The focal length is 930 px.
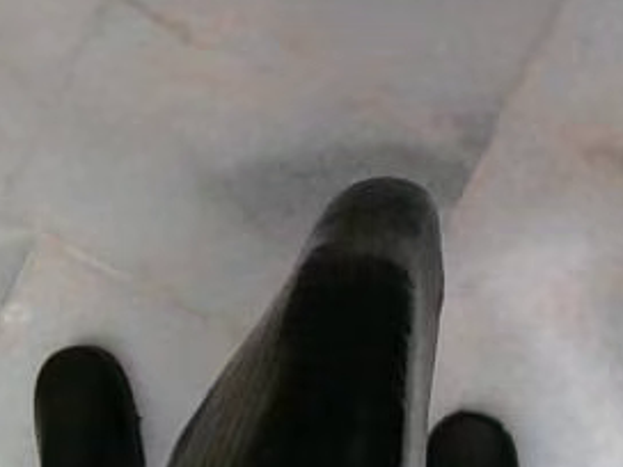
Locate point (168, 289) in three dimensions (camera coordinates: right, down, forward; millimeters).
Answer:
(-101, 40, 696)

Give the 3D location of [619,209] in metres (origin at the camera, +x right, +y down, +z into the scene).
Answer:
(0.222, -0.016, 0.642)

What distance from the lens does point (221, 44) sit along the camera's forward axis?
2.334 feet

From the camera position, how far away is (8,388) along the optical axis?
0.712 metres

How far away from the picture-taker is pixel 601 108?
652 millimetres

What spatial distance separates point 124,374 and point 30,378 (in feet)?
0.229

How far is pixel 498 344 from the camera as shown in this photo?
0.649 metres

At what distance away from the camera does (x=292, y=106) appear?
2.281 feet

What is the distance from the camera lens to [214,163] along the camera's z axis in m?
0.701

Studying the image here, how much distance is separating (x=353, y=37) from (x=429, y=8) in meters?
0.062

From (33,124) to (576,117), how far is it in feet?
1.353

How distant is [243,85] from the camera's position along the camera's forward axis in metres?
0.704

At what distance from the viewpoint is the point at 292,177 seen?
0.689m

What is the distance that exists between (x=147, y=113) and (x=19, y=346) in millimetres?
194

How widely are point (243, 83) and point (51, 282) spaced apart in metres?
0.204

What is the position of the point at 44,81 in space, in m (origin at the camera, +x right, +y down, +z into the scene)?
(-0.204, -0.119, 0.736)

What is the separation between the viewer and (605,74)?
0.654 metres
